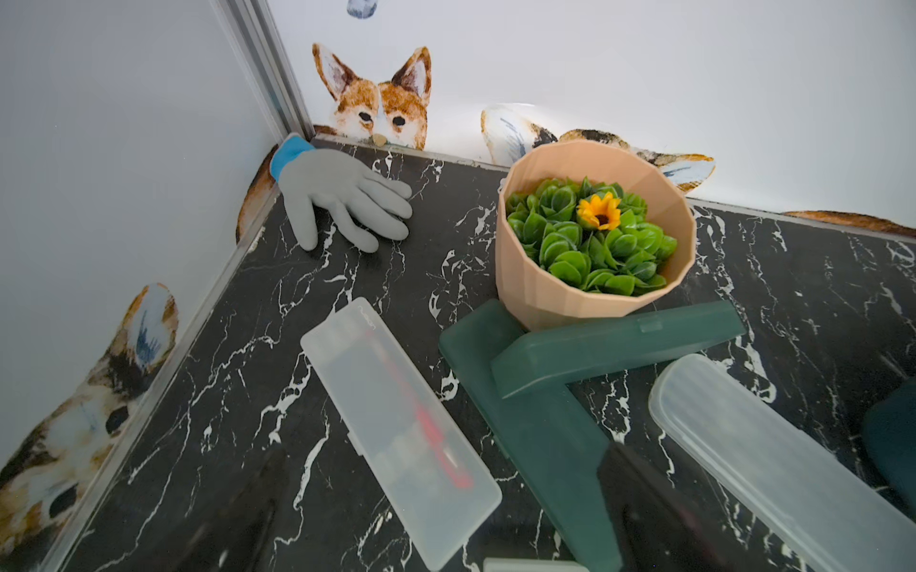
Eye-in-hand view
Give the lateral move that would center the gripper on the peach pot at (571, 297). (Unit: millimeters) A rough figure will do.

Should be 80 mm right.

Give me the fingertip distance to the frosted pencil case at (397, 435). (Unit: millimeters) A rough figure will do.

About 171 mm from the frosted pencil case at (397, 435).

Is the gripper going to be short of the peach pot at (571, 297) even after moving 200 mm in the direction it points? (Y/N)

N

Determine the axial distance between the fingertips and the dark green pencil case at (546, 435). (Unit: millimeters) A rough figure will do.

About 107 mm.

Horizontal alignment with the dark green pencil case at (546, 435) requires moving which way, left or right?

Right, that's it.

